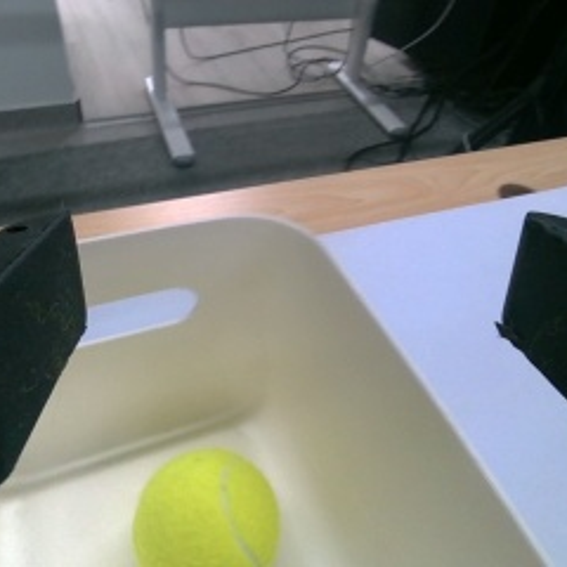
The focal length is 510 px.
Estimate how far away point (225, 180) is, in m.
1.56
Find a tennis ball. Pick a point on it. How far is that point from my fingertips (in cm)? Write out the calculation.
Where the fingertips would meet: pixel (284, 261), depth ≈ 10.8 cm
Tennis ball: pixel (209, 511), depth ≈ 25.2 cm
Ahead = object depth - fingertip depth = 25.2 - 10.8 = 14.4 cm
Right of the fingertips ≈ -3.1 cm
Down from the fingertips ≈ 11.7 cm
Total distance = sqrt(ahead^2 + right^2 + down^2) = sqrt(14.4^2 + (-3.1)^2 + 11.7^2) = 18.8 cm
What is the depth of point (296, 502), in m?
0.28
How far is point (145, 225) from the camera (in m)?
0.44
